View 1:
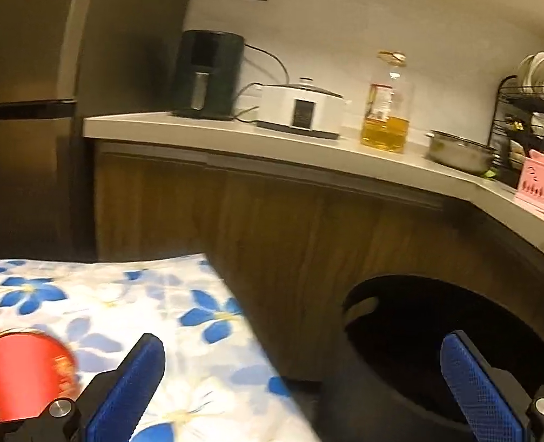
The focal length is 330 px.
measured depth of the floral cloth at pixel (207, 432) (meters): 0.21
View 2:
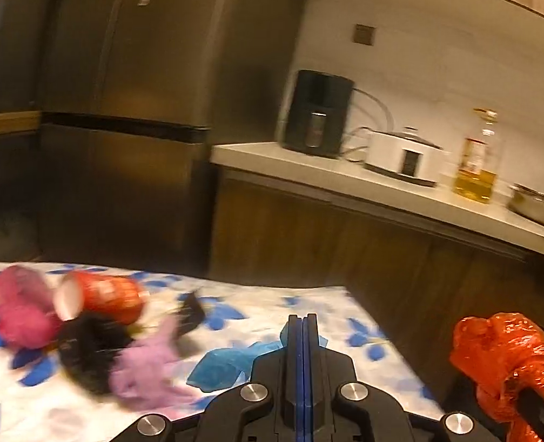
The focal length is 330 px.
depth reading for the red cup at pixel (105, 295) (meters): 0.30
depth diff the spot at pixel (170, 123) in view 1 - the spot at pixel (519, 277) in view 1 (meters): 0.29
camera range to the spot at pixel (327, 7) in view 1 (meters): 1.10
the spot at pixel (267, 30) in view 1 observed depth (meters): 1.15
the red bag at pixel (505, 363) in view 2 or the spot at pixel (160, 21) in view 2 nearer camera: red bag at pixel (505, 363) in view 2
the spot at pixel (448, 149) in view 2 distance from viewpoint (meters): 1.21
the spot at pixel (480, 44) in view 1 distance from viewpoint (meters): 1.05
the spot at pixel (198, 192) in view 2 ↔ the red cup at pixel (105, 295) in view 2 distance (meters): 0.61
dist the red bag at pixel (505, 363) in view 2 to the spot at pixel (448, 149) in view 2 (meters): 1.28
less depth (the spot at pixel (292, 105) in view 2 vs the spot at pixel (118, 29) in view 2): spot at pixel (118, 29) in view 2
